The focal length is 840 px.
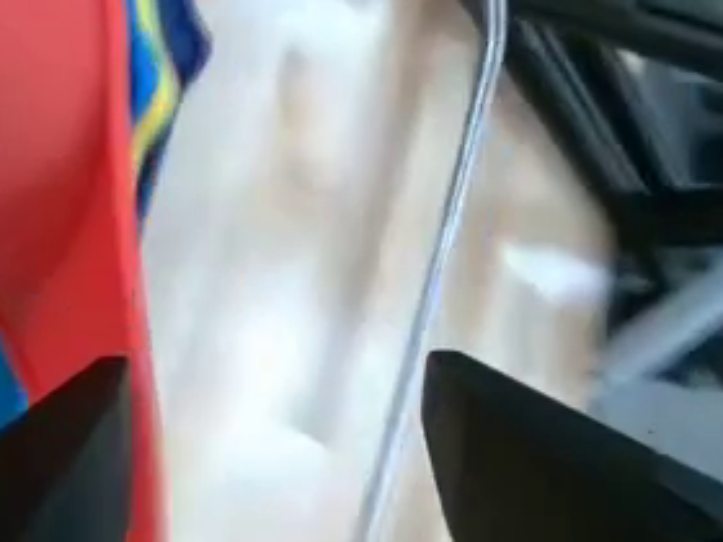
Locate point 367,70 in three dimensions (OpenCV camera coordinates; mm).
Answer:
(1, -78, 330)

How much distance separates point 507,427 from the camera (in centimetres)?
8.7

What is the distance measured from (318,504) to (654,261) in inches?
13.19

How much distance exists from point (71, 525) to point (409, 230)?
0.289 m

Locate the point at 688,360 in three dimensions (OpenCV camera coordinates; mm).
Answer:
(234, 65, 670)

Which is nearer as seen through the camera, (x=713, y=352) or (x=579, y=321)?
(x=579, y=321)

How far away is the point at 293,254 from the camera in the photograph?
28.9cm

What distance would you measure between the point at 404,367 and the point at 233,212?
11.8 cm

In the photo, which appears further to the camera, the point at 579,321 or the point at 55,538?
the point at 579,321

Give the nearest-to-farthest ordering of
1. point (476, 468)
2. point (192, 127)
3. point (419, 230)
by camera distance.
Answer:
point (476, 468) → point (192, 127) → point (419, 230)

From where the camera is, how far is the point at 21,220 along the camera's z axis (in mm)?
113

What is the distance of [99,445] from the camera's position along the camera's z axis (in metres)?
0.078

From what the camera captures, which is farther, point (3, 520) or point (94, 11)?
point (94, 11)

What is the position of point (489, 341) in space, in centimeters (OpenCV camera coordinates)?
(5.7, 3.3, 41.3)

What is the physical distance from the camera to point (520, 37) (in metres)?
0.406

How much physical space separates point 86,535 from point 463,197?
33.1 centimetres

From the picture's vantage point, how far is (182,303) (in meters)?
0.244

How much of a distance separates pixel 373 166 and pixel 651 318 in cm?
26.9

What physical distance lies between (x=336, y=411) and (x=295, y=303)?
0.046 metres

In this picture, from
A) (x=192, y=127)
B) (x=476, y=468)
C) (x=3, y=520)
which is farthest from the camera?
(x=192, y=127)

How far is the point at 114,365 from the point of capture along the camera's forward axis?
9.7 cm

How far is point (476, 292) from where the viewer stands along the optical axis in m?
0.403

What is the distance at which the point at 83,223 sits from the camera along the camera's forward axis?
117 millimetres
